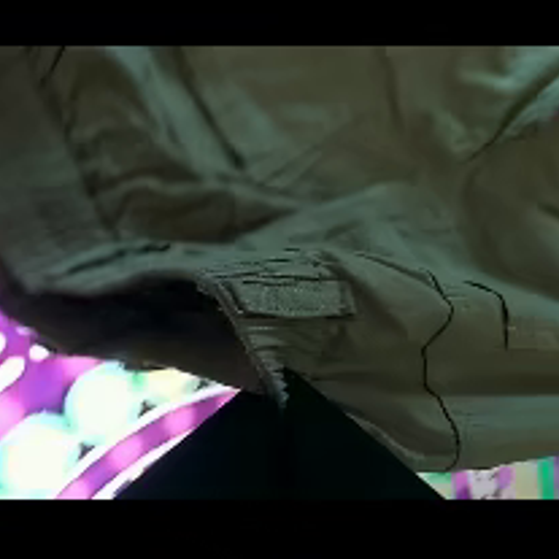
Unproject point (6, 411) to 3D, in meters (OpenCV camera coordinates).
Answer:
(-0.126, 0.061, 0.295)

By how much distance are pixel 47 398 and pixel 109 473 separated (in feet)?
0.162

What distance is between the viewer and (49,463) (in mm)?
304

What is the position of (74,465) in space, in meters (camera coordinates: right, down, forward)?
(-0.099, 0.090, 0.310)

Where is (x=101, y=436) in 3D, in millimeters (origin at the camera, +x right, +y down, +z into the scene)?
(-88, 78, 317)

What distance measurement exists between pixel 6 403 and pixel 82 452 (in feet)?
0.144

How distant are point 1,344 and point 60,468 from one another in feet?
0.217

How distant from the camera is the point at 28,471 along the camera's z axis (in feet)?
0.979

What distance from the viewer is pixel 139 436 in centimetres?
32.7

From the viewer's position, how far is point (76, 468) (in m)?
0.310

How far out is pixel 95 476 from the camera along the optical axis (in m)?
0.314

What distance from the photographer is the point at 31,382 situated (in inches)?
11.83

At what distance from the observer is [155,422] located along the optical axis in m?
0.332

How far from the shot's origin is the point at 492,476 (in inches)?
18.86

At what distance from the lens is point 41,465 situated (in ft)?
0.989
